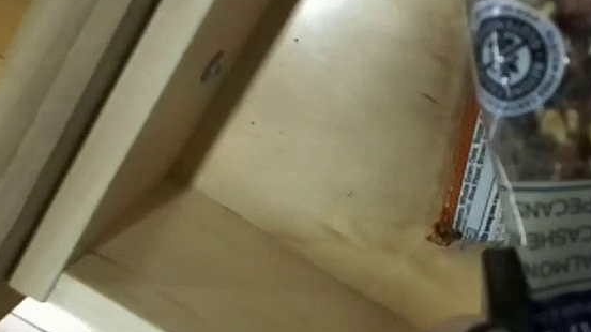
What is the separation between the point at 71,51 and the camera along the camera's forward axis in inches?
8.12

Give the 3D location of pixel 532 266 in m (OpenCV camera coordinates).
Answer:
(0.044, 0.019, 0.141)

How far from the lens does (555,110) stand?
0.427ft

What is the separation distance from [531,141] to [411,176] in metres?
0.177

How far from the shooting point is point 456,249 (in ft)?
1.036

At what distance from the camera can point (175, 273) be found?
0.278 meters

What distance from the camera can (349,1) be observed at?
0.966 ft

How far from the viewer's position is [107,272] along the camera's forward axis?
0.260 meters

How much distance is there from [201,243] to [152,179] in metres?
0.029

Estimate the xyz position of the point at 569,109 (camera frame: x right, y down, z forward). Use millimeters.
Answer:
(47, -10, 129)

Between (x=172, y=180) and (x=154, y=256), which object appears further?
(x=172, y=180)

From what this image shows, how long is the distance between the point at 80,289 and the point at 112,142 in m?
0.050

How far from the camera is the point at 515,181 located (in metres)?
0.137

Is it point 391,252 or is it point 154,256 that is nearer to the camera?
point 154,256

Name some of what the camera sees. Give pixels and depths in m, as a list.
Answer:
- drawer (348, 160): 0.314 m
- nut bar (573, 84): 0.128 m

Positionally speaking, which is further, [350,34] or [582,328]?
[350,34]

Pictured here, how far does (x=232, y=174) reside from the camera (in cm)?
32.7

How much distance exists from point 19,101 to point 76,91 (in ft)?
0.048
